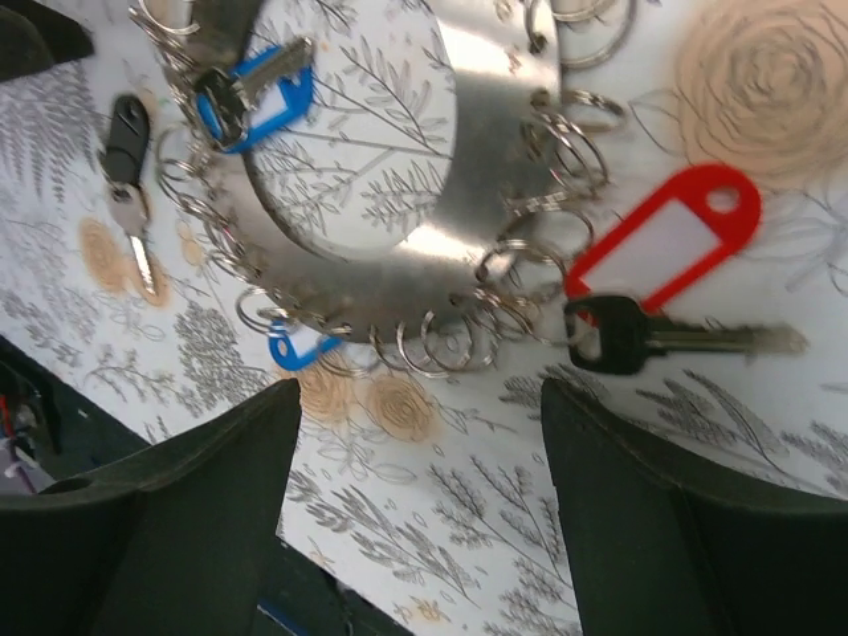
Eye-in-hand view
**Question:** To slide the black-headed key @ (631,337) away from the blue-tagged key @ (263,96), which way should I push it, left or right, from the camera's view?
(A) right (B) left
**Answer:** (A)

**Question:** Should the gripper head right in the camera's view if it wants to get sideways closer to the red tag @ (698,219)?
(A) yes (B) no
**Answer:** (A)

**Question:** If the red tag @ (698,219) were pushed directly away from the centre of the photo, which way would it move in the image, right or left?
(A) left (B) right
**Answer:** (B)

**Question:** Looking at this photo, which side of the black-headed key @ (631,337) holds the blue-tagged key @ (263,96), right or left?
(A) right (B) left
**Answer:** (B)

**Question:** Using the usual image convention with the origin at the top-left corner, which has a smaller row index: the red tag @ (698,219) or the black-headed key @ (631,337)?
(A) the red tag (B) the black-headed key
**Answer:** (A)

